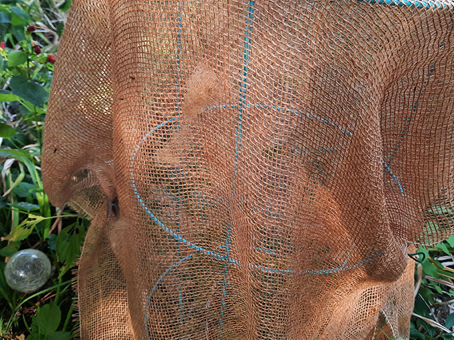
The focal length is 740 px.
Q: Is the silver gazing ball at (27, 270)'s width under 12 cm? Write 1 for yes and 0 for no.
A: 1
